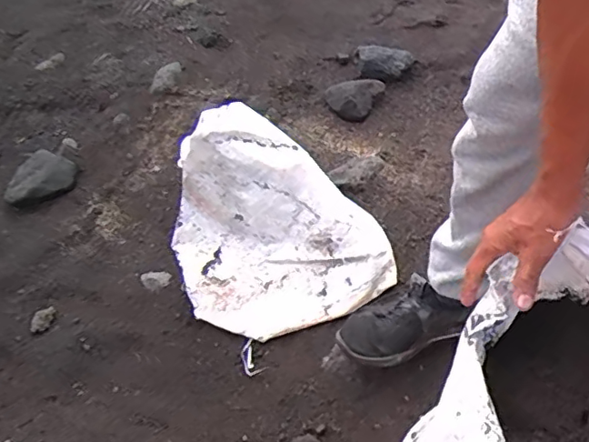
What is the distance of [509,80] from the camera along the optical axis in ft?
1.721

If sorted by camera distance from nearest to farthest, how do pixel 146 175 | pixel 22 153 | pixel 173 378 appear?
pixel 173 378
pixel 146 175
pixel 22 153

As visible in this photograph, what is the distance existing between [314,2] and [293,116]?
0.495 meters

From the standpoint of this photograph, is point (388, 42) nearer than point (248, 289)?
No

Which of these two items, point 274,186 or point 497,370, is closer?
point 497,370

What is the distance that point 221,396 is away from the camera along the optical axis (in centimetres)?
91.8

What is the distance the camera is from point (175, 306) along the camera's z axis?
39.87 inches

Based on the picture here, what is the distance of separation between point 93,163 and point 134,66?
31.6cm

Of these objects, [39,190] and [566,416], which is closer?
[566,416]

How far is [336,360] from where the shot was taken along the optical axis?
913mm

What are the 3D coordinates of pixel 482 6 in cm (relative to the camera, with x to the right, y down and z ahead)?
(49.6, -56.6, 147.3)

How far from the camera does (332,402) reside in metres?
0.884

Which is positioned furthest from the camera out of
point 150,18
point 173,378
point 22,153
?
point 150,18

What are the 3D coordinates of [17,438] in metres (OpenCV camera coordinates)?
(-0.405, 0.319, 0.853)

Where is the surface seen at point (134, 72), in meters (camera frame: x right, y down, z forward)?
(-0.395, -0.369, 1.430)

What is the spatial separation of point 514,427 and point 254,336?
1.760 ft

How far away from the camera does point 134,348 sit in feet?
3.209

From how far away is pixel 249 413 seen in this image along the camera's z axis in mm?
900

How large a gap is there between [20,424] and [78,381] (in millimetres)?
100

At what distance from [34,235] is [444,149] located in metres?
0.865

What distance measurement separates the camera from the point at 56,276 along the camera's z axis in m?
1.119

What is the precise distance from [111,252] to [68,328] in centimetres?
17.3

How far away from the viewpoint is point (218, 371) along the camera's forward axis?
3.095 ft
